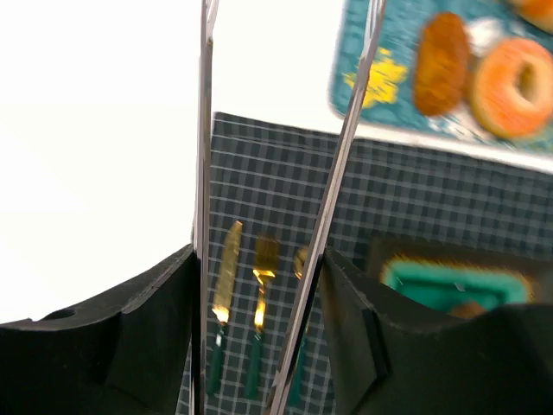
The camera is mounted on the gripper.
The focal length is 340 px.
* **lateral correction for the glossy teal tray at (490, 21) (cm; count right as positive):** 23
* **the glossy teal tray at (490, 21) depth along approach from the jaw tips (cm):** 30
